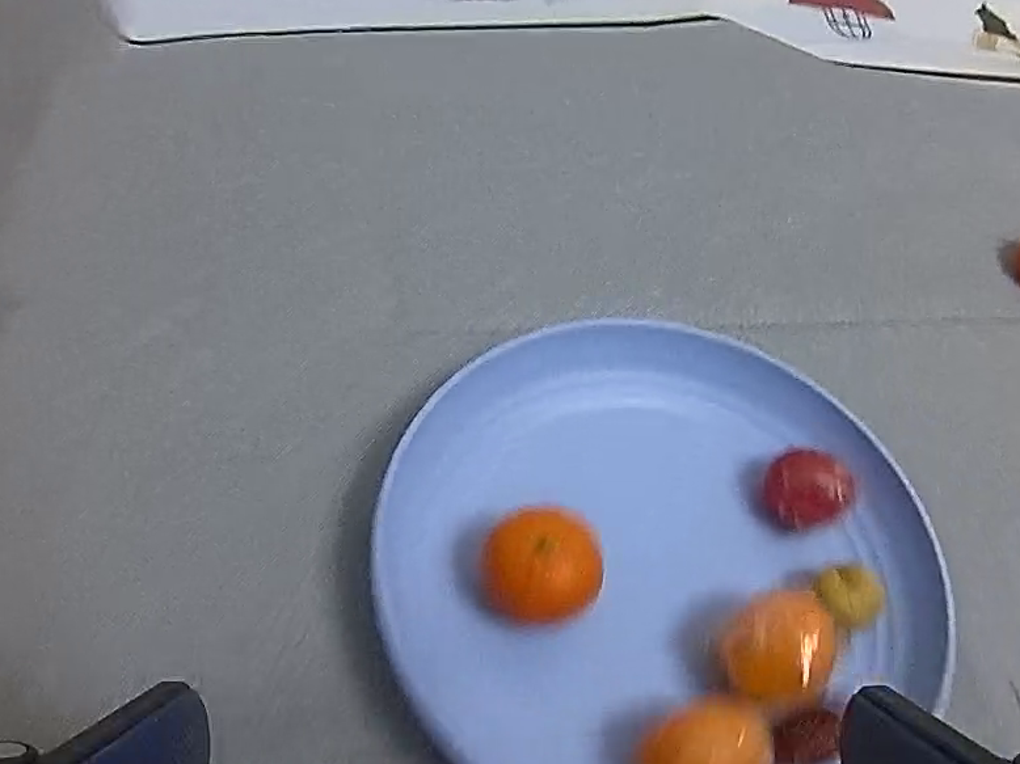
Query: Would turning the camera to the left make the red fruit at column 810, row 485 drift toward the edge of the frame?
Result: Yes
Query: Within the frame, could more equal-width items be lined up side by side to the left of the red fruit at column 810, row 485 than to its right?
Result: Yes
